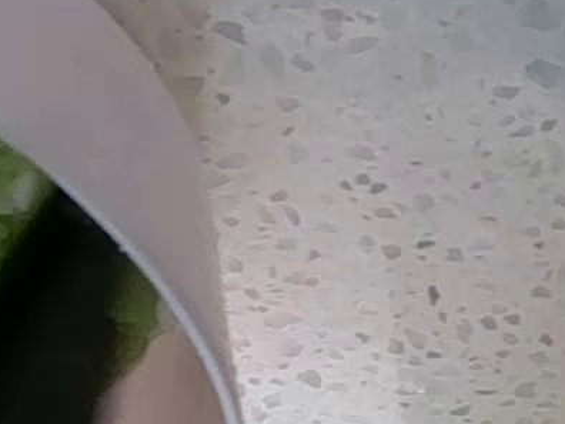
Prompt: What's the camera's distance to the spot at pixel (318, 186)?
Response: 15.1cm.

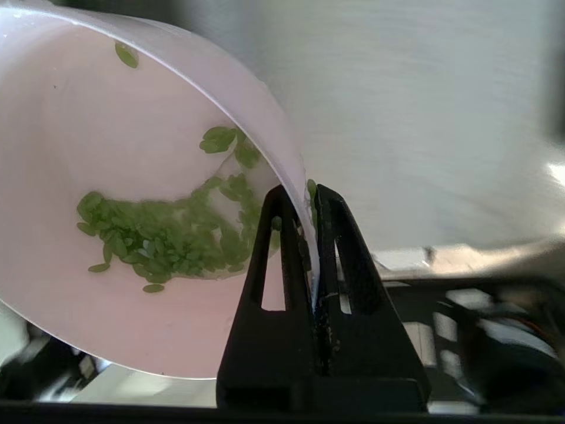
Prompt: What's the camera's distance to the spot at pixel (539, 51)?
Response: 30.0cm.

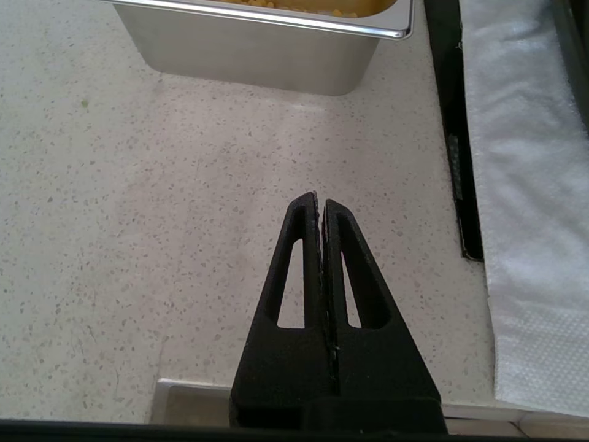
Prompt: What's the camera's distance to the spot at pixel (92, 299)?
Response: 29.0cm.

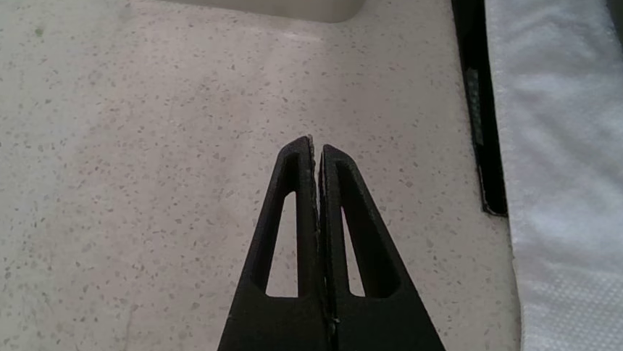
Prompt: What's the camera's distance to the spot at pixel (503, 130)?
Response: 34.4cm.

